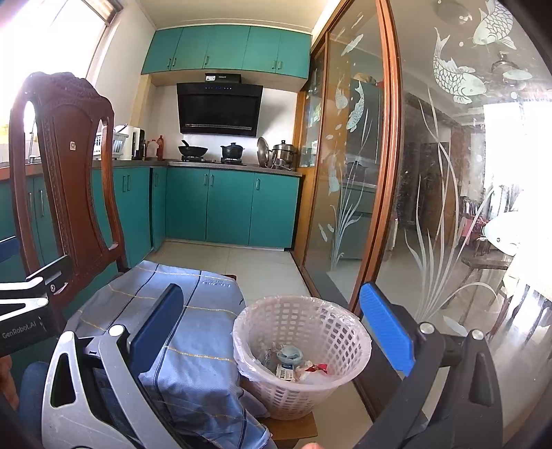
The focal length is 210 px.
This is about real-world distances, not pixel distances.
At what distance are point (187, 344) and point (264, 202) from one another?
1.682 metres

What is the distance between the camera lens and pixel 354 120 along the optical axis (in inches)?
37.70

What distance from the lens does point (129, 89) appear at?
4.679ft

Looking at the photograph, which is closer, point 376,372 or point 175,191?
point 376,372

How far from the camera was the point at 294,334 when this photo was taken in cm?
50.5

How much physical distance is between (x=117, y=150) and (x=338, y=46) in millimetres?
1662

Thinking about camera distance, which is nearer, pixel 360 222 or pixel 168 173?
pixel 360 222

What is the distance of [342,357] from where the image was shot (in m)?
0.410

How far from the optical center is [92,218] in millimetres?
424

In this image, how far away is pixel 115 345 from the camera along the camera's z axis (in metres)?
0.052

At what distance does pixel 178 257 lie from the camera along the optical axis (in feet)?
5.431

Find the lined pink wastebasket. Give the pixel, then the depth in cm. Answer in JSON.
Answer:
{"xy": [303, 349], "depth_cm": 50.6}

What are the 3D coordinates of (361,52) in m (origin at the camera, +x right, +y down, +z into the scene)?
(0.472, -0.920, 0.789)

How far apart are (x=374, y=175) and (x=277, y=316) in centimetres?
65.7

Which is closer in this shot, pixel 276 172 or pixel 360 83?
pixel 360 83

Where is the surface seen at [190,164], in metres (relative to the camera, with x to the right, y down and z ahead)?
(-0.763, -0.546, 1.797)

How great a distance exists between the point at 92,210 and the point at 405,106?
1050 mm

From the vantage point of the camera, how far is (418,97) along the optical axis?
490 mm
